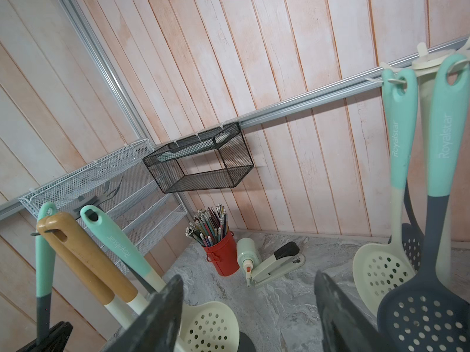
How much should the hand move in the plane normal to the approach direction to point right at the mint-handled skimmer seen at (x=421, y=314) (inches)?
Right by 8.1 in, then down by 6.4 in

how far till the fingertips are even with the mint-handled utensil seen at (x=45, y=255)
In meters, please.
0.096 m

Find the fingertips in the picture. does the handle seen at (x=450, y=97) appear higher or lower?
Higher

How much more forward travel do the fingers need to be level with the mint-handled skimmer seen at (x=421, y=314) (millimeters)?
82 mm

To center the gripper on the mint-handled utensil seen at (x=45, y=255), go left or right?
Left

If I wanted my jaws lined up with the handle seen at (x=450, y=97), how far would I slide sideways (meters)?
Right by 0.145 m

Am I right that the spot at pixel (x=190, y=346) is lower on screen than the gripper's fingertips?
Yes

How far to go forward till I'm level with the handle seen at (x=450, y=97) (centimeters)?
9.2 cm

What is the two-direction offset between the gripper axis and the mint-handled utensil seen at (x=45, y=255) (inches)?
Left by 9.2 in, then down by 3.5 in

